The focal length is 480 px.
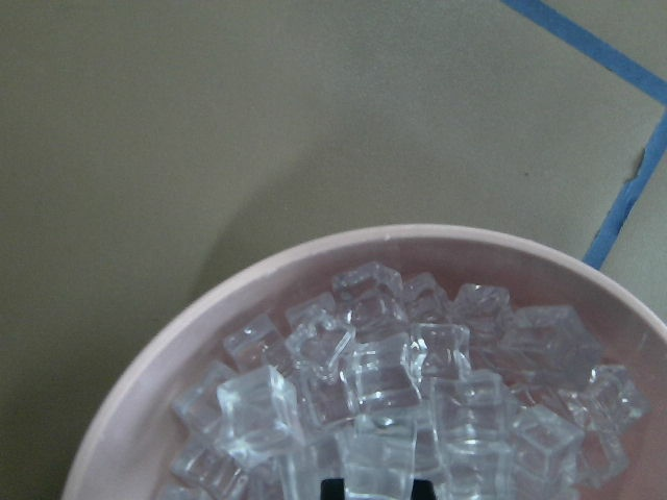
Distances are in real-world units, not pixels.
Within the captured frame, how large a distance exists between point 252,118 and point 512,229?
0.13 metres

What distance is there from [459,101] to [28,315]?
0.730 feet

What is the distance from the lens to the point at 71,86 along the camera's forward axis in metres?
0.22

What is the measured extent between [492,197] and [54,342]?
0.21 meters

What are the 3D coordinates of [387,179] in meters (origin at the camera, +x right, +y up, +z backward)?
(0.025, 0.032, -0.228)

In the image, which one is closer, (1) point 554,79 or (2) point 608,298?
(2) point 608,298

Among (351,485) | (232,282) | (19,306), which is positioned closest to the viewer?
(232,282)

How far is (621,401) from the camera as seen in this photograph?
166mm

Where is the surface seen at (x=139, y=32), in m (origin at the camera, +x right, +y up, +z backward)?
(-0.088, 0.097, -0.217)

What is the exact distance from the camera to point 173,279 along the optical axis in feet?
0.73

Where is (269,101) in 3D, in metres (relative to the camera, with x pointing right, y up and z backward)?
(-0.030, 0.068, -0.222)

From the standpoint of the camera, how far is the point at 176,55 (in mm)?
218

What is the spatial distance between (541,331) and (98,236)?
0.19 metres

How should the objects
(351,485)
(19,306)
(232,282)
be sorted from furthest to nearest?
(19,306), (351,485), (232,282)

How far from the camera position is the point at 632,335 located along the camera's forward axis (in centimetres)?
14.8

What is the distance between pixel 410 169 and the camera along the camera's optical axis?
22.8 centimetres

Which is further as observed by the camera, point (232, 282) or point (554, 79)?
point (554, 79)

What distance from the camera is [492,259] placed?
0.15 meters

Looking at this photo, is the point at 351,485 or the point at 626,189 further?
the point at 626,189

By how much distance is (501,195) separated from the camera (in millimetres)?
233

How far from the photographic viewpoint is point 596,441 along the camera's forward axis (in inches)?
6.87

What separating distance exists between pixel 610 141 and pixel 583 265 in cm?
13.3

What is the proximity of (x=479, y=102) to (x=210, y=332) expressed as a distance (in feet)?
0.53
